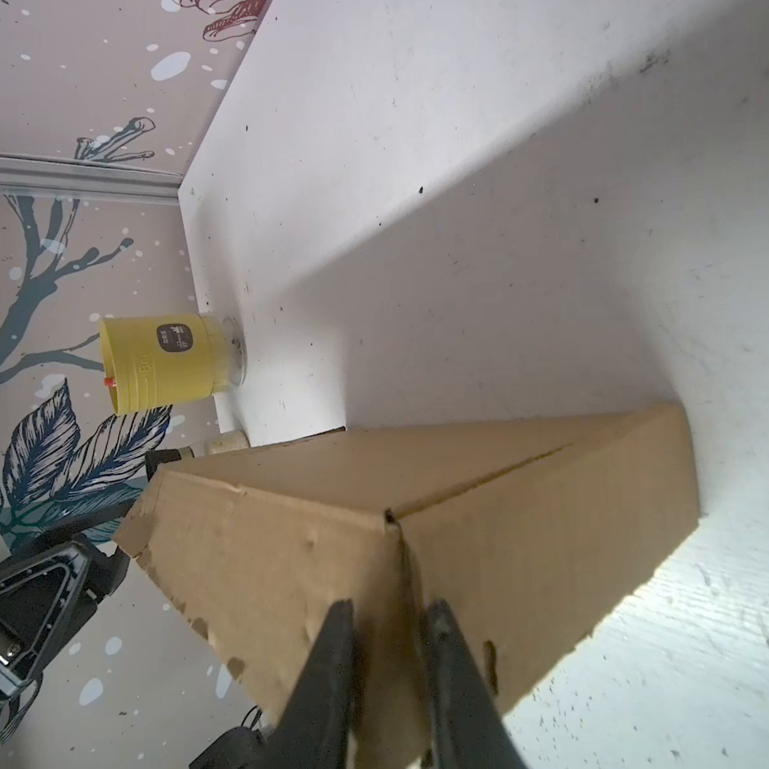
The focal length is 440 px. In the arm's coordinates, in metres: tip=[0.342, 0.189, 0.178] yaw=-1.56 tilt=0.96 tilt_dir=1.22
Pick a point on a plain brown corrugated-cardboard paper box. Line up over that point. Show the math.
Plain brown corrugated-cardboard paper box: pixel (533, 515)
Where the gripper would land: (539, 535)
Gap right in the picture ≈ 0.003 m
Gap up in the picture ≈ 0.009 m
Picture right, in the arm's axes = (cos(yaw), sin(yaw)) = (cos(-1.56), sin(-1.56)) = (0.011, -1.000)
Picture up, in the arm's axes = (-sin(yaw), cos(yaw)) = (1.000, 0.011)
Move = gap right × picture right + gap up × picture up = 0.003 × (0.011, -1.000) + 0.009 × (1.000, 0.011) = (0.009, -0.003) m
Target = tip + move = (0.342, 0.189) + (0.009, -0.003) = (0.351, 0.186) m
Length of the move = √(0.009² + (-0.003)²) = 0.009 m
Lined up to begin with (within 0.02 m)? 0.009 < 0.02, so yes
